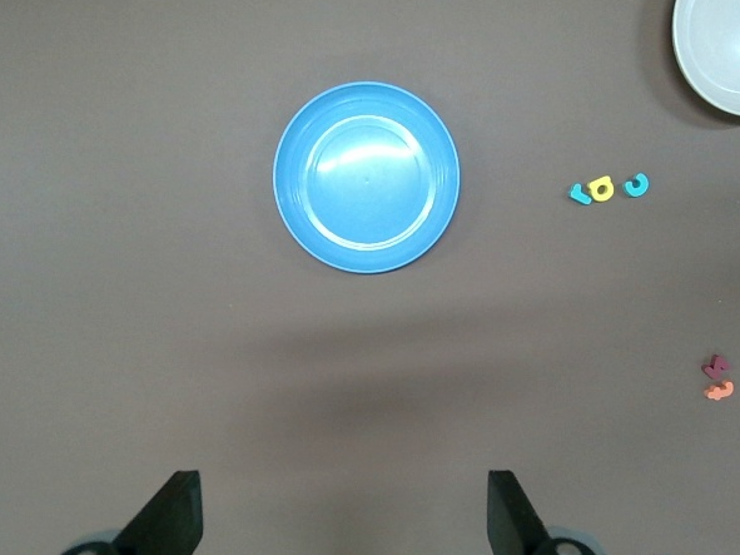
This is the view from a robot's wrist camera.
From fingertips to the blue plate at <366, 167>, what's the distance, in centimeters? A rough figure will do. 42cm
